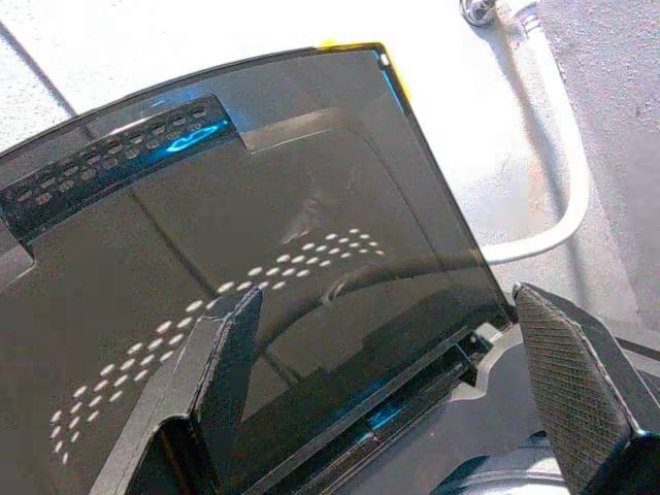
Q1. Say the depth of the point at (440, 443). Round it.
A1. 33cm

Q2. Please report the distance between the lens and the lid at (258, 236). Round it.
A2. 30cm

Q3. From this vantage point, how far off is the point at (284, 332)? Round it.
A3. 31cm

